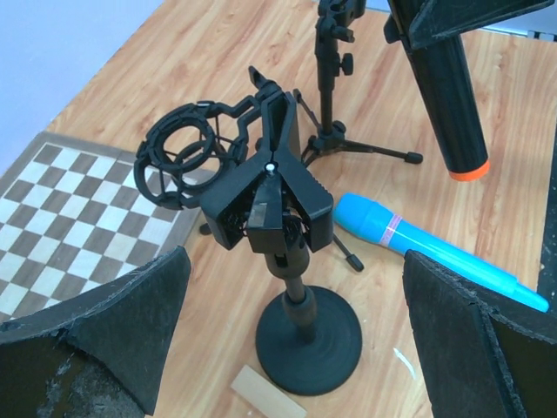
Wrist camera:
(1) What's the distance to the black tripod stand at x=268, y=205 from the camera position?
Options: 8.5cm | 25.1cm | 43.2cm | 14.6cm
Solution: 14.6cm
(2) Operator check: the chessboard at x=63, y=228 left or right of TCP?
Options: left | right
Solution: left
(3) Could you tell me how far to the left or right the black tripod stand at x=268, y=205 is from the fingers?
Solution: 1.0cm to the left
